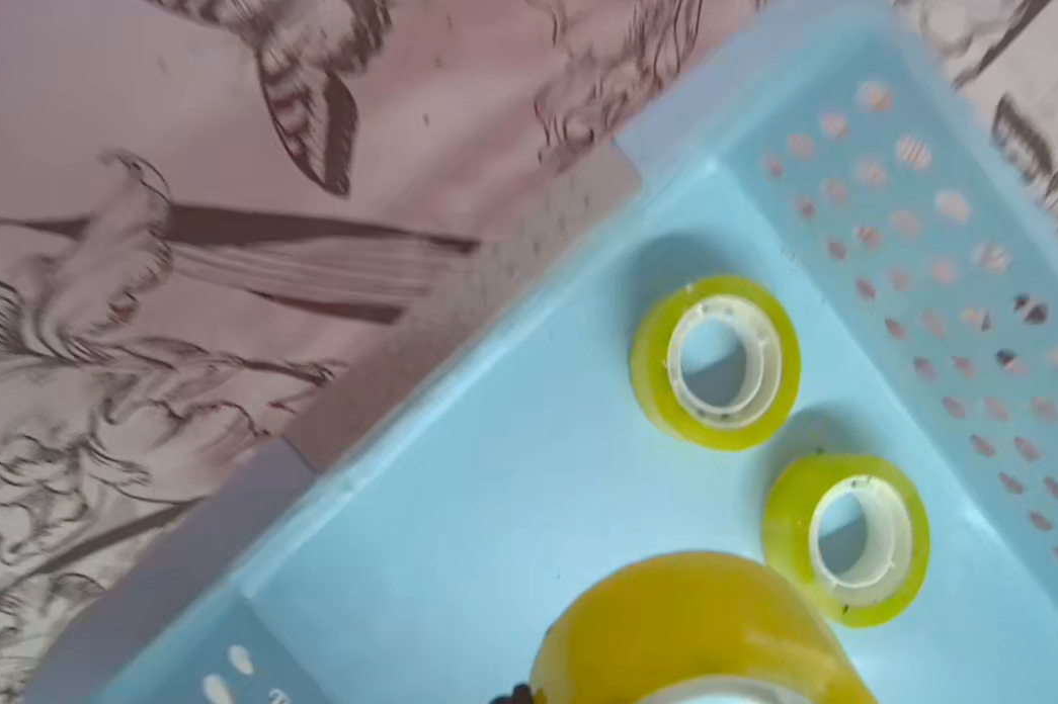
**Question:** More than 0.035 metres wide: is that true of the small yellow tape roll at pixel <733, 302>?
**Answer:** Yes.

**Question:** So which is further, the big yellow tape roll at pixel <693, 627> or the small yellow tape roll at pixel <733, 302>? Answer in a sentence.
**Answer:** Between the big yellow tape roll at pixel <693, 627> and the small yellow tape roll at pixel <733, 302>, the object deeper in the scene is the small yellow tape roll.

